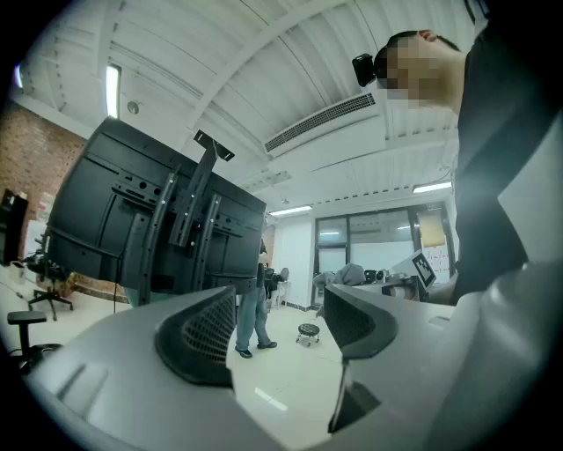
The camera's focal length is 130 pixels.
The distance separating the spot at pixel (190,252) and the far-off standing person at (250,308) is roughly 1.12 metres.
Relative to the camera, the spot at pixel (310,317) is deeper than the far-off standing person at (250,308) by 1.39 metres.
The spot at pixel (233,230) appears at a camera distance of 0.72 metres.
From the spot at pixel (310,317) to the spot at pixel (303,176) it is 3.15 metres.
Looking through the camera, the spot at pixel (303,176) is about 2.47 metres away.
Between the spot at pixel (288,115) and the spot at pixel (361,263), the one lying at greater depth is the spot at pixel (361,263).
